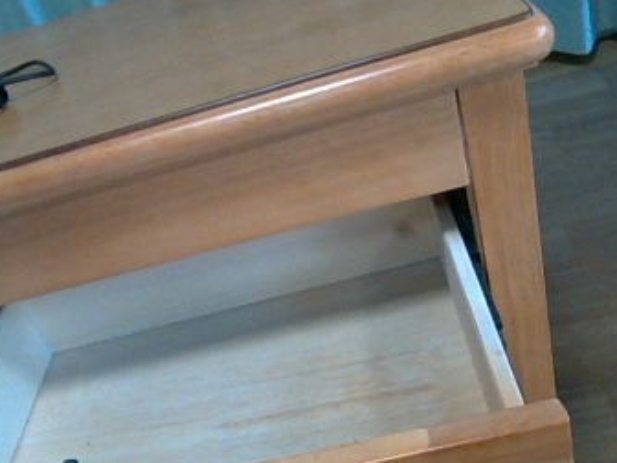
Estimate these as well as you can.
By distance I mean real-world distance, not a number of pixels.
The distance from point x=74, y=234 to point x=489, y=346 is 10.0in.
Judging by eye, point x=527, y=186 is 17.2in from the camera.
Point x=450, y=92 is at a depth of 16.0in.
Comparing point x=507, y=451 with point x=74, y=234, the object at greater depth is point x=74, y=234.
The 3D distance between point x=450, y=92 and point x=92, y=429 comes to 13.1in.
